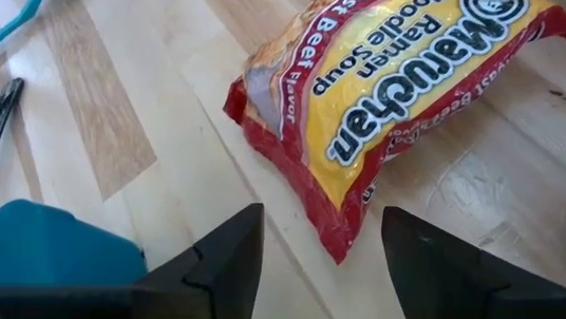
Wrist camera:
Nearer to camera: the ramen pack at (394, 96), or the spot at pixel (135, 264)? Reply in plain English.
The ramen pack at (394, 96), I think.
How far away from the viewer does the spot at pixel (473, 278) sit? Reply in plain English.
It's about 61mm away.
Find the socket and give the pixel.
I can't see the socket here.
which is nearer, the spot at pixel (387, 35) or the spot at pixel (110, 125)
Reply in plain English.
Going with the spot at pixel (387, 35).
